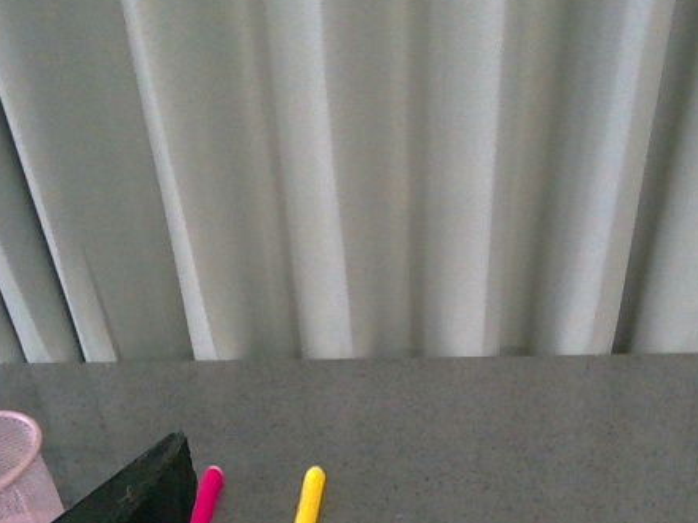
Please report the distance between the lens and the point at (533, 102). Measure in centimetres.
58.3cm
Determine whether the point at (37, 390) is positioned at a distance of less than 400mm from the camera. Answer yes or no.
no
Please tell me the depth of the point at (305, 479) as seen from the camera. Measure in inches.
19.1in
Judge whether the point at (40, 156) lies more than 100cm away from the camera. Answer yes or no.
no
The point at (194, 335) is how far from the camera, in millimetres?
673mm
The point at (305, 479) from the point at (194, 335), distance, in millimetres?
245mm
